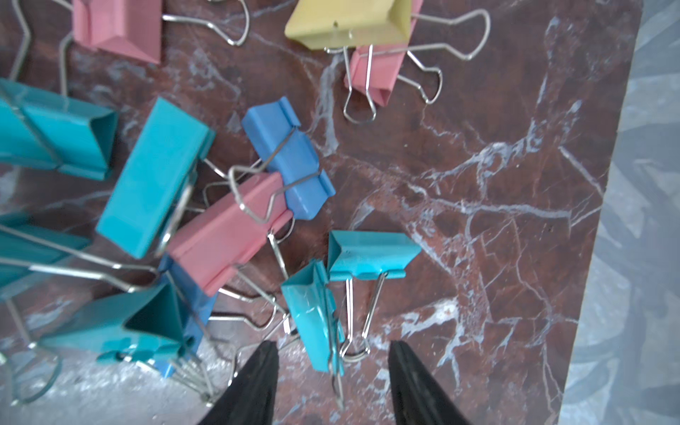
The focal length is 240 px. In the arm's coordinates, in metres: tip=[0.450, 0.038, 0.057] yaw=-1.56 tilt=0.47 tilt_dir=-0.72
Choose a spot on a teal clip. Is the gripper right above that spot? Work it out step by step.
Teal clip: at (313, 316)
Spot straight below the gripper: (319, 320)
Offset right in the picture: about -0.002 m
Offset up in the picture: about 0.001 m
Picture right, in the arm's axes = (cos(yaw), sin(yaw)) = (cos(-1.56), sin(-1.56)) = (0.011, -1.000)
Picture up, in the arm's axes = (-sin(yaw), cos(yaw)) = (1.000, 0.011)
Move = offset right * picture right + offset up * picture up = -0.002 * (0.011, -1.000) + 0.001 * (1.000, 0.011) = (0.001, 0.002) m
Goal = tip + move = (0.450, 0.038) + (0.001, 0.002) = (0.451, 0.040) m
Distance to move = sqrt(0.001^2 + 0.002^2) = 0.002 m
Lined up (within 0.02 m)? 0.002 < 0.02, so yes
